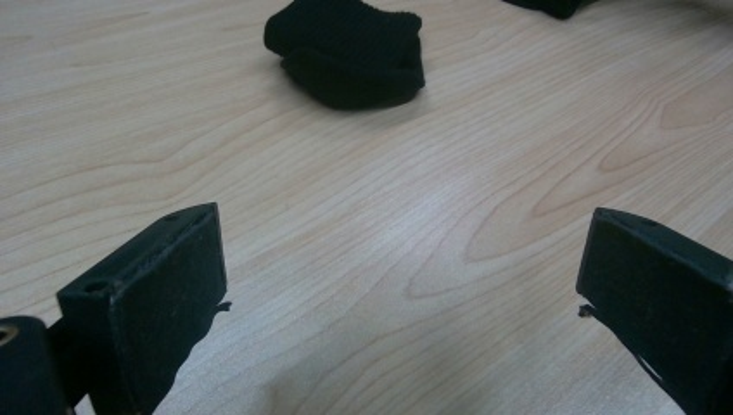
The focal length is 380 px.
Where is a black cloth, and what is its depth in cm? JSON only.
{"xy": [346, 45], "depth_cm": 19.8}
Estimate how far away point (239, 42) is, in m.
0.246
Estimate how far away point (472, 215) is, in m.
0.159
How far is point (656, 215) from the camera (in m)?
0.163
